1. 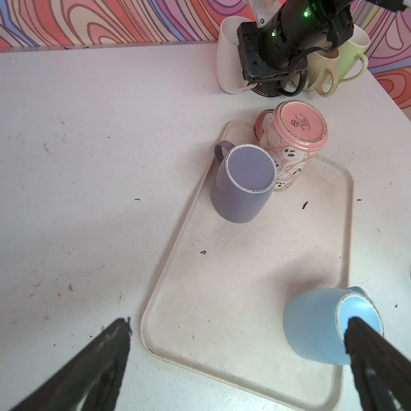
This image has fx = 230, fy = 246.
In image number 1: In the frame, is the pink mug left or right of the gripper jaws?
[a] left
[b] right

b

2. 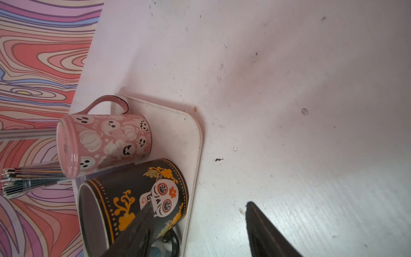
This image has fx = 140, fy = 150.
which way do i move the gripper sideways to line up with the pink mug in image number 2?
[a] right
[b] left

b

